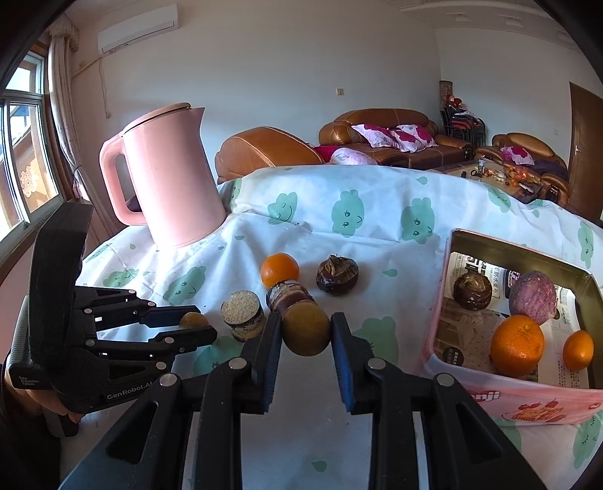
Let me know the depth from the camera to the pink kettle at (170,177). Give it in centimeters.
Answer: 27.6 centimeters
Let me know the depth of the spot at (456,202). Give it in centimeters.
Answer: 23.2 centimeters
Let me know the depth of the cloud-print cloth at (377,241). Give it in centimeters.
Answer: 25.6 centimeters
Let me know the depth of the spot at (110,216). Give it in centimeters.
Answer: 138.1 centimeters
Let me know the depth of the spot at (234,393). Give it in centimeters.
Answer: 6.3 centimeters
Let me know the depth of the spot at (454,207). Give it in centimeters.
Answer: 23.3 centimeters
